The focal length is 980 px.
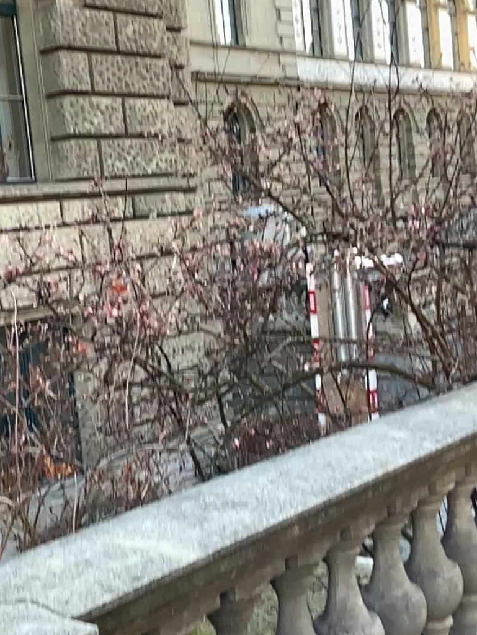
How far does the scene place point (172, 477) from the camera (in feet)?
9.21

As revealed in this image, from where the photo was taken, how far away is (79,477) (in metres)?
2.48

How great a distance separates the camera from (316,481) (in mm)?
2436

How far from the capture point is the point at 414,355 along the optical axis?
178 inches

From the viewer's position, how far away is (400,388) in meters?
4.56

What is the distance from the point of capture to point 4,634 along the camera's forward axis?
5.16 ft

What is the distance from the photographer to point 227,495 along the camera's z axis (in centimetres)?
232

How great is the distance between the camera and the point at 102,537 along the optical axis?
2.03m
